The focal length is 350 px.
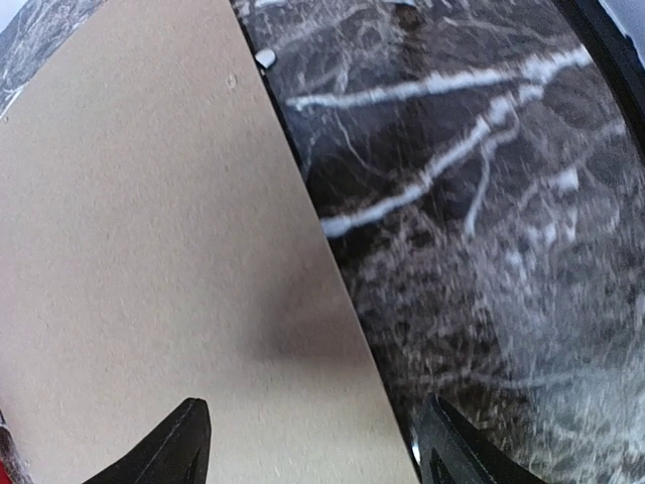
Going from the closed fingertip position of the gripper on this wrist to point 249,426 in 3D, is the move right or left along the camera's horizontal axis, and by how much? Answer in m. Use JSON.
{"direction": "left", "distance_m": 0.025}

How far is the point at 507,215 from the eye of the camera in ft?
0.32

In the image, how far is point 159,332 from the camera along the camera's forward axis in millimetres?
132

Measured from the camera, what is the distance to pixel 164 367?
132mm

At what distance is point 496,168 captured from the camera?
0.10 meters

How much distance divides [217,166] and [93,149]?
3.17 inches

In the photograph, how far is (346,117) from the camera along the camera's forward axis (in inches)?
4.42

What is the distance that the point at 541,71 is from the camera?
9.3 cm

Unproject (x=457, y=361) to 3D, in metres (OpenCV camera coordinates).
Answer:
(0.047, 0.039, 0.101)

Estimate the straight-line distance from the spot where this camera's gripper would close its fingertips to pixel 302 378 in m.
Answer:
0.02

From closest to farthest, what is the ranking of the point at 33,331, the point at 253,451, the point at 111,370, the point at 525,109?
the point at 525,109 → the point at 253,451 → the point at 111,370 → the point at 33,331

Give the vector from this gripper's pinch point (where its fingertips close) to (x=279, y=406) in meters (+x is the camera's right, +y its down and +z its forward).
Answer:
(-0.013, 0.009, 0.024)

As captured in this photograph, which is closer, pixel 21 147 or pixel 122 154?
pixel 122 154

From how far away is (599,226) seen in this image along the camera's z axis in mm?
88

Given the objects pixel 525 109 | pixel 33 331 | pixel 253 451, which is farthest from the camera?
pixel 33 331

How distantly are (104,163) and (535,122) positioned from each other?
18.3 cm

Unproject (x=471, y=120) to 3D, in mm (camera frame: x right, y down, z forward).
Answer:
(52, -40, 101)

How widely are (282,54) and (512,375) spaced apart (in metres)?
0.14

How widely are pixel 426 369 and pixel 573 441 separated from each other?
68 mm

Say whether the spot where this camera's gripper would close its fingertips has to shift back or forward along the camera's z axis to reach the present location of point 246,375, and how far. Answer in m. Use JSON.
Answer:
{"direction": "forward", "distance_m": 0.027}

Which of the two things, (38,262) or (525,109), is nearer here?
(525,109)

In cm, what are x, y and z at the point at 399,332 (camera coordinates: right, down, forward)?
(2.8, 2.9, 10.7)

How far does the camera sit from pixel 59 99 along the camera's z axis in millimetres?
159

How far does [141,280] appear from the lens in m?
0.14

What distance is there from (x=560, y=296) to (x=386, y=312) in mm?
60

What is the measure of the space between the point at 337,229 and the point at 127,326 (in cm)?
10.4
